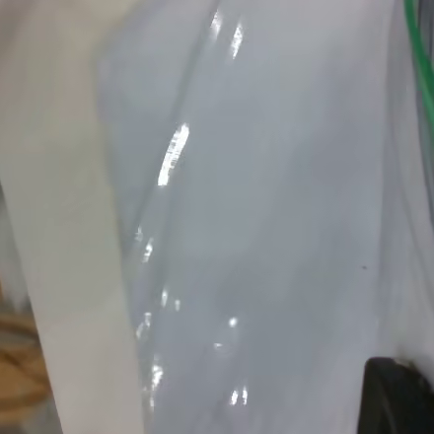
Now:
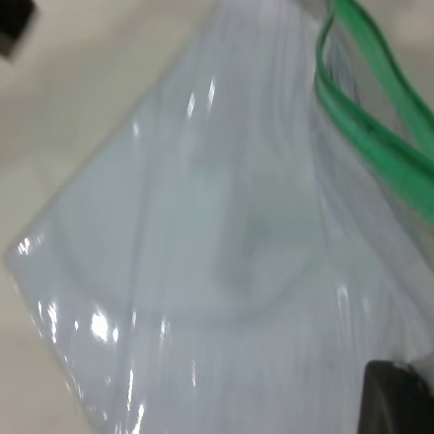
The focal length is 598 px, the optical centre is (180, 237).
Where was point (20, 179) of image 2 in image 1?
out of view
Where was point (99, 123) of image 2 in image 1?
out of view
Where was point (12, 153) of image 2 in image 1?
out of view
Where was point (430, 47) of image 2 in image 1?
out of view
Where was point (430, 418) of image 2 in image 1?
on the gripper
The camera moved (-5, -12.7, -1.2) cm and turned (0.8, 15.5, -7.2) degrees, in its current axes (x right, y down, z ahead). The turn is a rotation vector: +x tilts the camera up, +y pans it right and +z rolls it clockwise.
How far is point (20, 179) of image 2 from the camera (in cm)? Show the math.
In image 1: out of view, so can't triangulate
Estimated depth ~ 34.5 cm
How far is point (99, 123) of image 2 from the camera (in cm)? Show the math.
In image 1: out of view, so can't triangulate
Estimated depth ~ 31.8 cm
